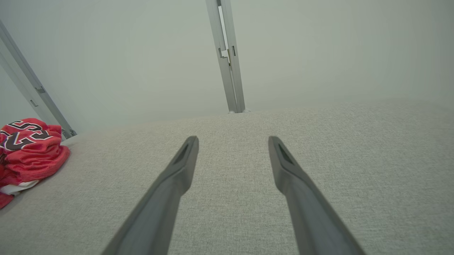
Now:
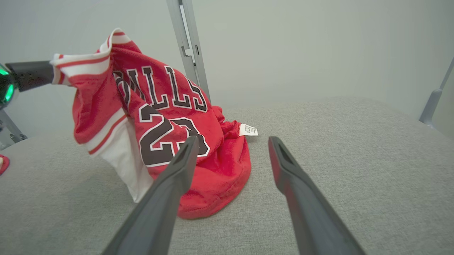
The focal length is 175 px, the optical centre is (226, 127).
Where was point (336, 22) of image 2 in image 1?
[385, 17]
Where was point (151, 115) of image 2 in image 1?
moved
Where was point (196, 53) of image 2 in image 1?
[232, 54]
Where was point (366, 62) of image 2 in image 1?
[419, 60]
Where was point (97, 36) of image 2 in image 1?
[139, 40]
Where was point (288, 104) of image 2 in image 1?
[333, 106]
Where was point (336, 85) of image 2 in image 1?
[382, 85]
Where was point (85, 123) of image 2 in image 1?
moved
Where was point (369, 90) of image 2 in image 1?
[420, 91]
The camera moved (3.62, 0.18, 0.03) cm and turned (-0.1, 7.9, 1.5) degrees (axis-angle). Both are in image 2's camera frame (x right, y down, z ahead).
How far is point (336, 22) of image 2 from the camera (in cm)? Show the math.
Match in image 1: (385, 17)
Lens distortion: too large to triangulate
Depth ≈ 57.7 cm
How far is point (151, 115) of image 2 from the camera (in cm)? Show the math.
Match in image 1: it moved, so can't triangulate
Depth ≈ 20.3 cm
